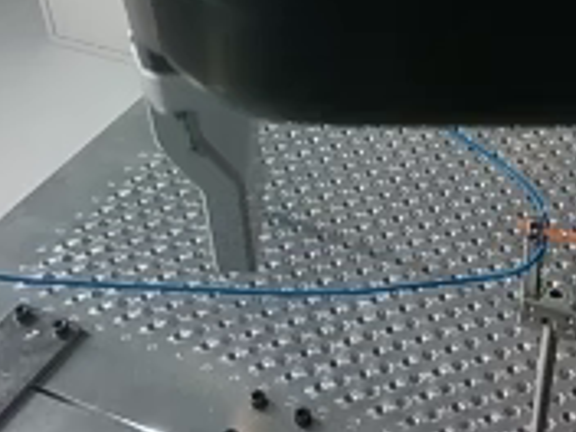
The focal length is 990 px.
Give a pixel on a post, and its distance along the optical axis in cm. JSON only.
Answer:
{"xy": [554, 302], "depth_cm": 46.8}

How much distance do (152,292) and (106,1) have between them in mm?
1541

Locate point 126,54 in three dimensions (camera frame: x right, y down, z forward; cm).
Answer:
(-34.9, -35.1, 217.2)

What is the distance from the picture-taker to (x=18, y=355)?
63.4 centimetres

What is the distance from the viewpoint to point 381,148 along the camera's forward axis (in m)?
0.775

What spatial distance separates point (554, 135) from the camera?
771mm

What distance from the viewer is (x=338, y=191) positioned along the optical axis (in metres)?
0.739

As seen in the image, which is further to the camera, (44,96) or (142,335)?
(44,96)

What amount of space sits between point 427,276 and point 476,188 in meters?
0.101

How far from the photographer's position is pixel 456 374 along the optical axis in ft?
1.963

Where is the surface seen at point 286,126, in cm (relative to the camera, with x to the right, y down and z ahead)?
(-0.1, -7.3, 80.7)

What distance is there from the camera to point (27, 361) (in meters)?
0.629

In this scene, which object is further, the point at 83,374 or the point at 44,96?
the point at 44,96

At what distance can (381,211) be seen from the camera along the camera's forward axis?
0.719m

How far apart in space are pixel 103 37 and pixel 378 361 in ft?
5.545

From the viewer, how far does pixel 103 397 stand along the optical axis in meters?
0.607

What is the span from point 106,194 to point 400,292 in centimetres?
24.3

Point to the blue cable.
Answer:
(309, 292)

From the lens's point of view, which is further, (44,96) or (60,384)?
(44,96)
